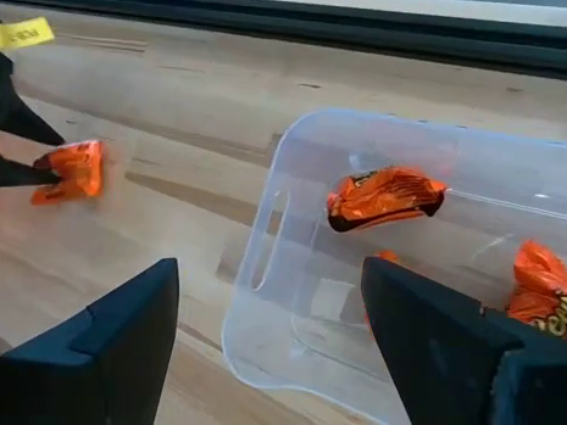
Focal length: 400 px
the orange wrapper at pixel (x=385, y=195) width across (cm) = 3.1
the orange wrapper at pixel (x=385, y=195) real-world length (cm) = 6.4
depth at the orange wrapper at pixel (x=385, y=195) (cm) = 23.2
